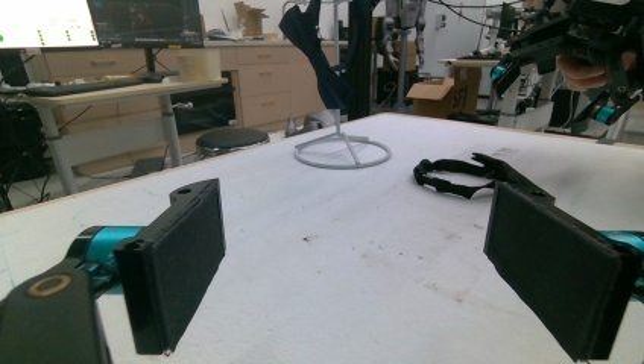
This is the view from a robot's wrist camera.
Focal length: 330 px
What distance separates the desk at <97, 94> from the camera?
1189 millimetres.
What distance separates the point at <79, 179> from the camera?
2159 millimetres.
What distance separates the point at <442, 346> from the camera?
168 millimetres.
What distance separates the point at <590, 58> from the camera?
327 millimetres.
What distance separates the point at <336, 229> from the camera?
278 millimetres.
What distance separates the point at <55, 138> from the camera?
1429 millimetres.
